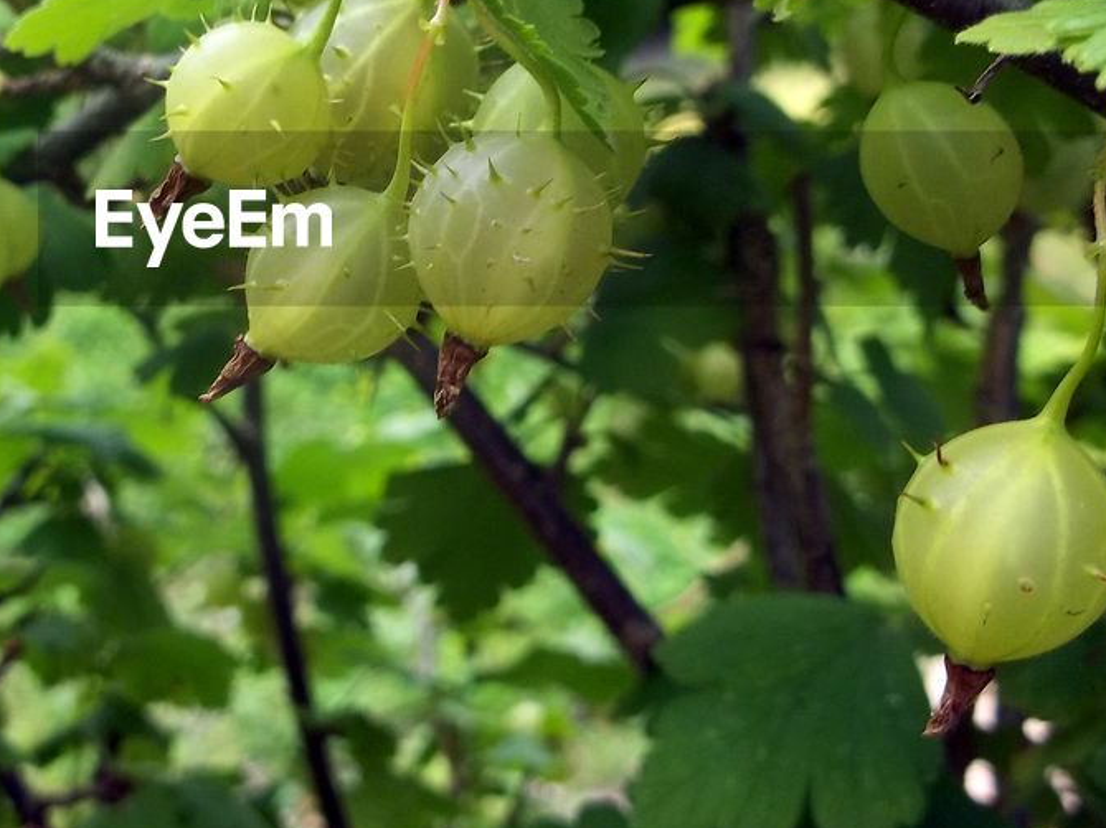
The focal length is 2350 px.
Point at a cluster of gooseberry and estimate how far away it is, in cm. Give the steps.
Location: (360, 170)
Endpoints: (165, 89), (609, 258)
Apparent size = √((609 − 165)² + (258 − 89)²) = 475 px
Real size ≈ 3.5 cm
Depth = focal length × real size / apparent size = 2350 × 3.5 / 475 = 17.3 cm
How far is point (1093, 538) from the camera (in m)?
0.164
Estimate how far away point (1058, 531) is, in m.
0.163
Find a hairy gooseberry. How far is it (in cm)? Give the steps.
Location: (1009, 541)
Endpoints: (973, 668), (1047, 416)
Apparent size = √((1047 − 973)² + (668 − 416)²) = 263 px
Real size ≈ 1.8 cm
Depth = focal length × real size / apparent size = 2350 × 1.8 / 263 = 16.1 cm
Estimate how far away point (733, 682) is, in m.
0.264
